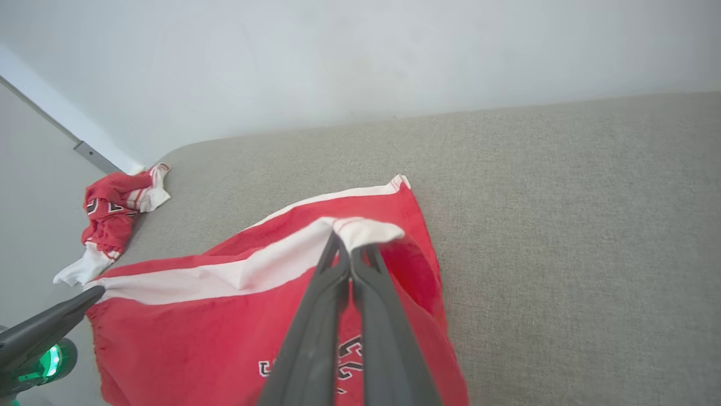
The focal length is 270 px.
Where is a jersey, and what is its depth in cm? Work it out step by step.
Pixel: (115, 217)
Opposite edges: (83, 201), (129, 240)
Apparent span = √((129 − 83)² + (240 − 201)²) = 60 px
Real span ≈ 9.7 cm
Depth = focal length × real span ÷ apparent span = 270 × 9.7 ÷ 60 = 43.6 cm
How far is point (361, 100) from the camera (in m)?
0.564
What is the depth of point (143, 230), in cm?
44.5
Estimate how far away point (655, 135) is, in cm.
25.9
